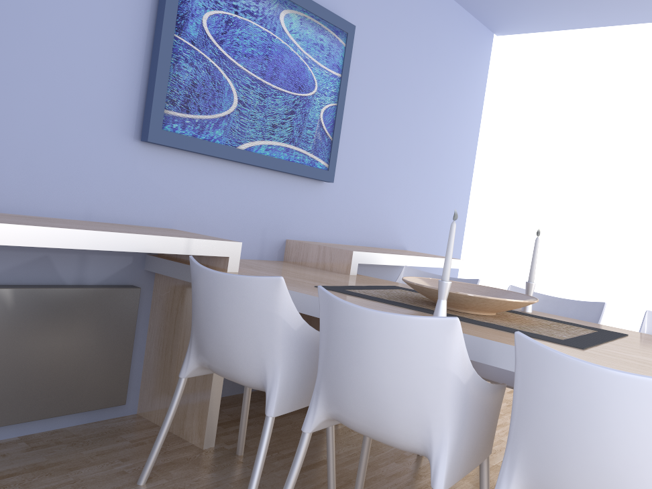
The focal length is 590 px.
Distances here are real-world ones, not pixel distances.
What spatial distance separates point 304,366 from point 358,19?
237cm

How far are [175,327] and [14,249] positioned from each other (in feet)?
2.30

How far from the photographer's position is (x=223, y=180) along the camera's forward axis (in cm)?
288

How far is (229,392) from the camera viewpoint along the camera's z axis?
310 cm

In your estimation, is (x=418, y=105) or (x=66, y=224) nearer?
(x=66, y=224)

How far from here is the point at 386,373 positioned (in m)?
1.49

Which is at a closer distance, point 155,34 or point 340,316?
point 340,316

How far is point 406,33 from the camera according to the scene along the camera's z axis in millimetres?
3911

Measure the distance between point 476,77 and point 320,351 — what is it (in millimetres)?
3708

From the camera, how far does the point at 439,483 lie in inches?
56.9

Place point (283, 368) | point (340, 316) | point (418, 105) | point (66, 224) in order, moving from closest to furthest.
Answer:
point (340, 316)
point (283, 368)
point (66, 224)
point (418, 105)

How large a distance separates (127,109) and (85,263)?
647 millimetres

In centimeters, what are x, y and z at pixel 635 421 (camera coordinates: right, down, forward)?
(59, 34, 113)

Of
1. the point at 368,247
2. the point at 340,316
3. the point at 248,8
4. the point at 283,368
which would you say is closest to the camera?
the point at 340,316

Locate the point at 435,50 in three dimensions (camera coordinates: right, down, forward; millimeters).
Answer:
(776, -1380, 4221)

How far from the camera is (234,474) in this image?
2.20 meters

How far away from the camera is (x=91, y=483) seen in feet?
6.52

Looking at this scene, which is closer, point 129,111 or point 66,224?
point 66,224

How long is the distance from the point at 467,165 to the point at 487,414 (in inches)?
138

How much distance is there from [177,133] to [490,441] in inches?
68.6

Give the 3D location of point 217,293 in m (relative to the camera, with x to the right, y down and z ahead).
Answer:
(-0.34, 0.15, 1.86)

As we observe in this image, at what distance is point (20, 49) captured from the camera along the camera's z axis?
2.08 metres

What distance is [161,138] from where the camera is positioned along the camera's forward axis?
2.49m
